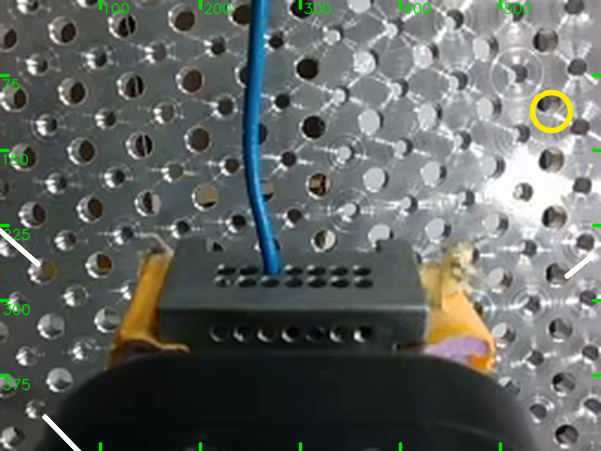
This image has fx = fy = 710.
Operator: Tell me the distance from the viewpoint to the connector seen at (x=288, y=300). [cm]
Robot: approximately 11.2 centimetres
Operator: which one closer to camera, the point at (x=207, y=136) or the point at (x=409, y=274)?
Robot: the point at (x=409, y=274)
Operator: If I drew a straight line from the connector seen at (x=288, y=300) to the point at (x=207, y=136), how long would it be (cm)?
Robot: approximately 14.5 centimetres
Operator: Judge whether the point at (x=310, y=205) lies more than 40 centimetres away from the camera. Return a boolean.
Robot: false
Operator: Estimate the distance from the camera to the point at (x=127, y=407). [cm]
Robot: approximately 7.8 centimetres
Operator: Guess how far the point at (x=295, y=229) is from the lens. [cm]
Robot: approximately 25.1 centimetres
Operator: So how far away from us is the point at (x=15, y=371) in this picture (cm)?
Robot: approximately 25.5 centimetres
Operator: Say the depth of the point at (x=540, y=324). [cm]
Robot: approximately 25.8 centimetres
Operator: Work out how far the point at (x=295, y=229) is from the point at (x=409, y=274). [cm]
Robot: approximately 13.4 centimetres
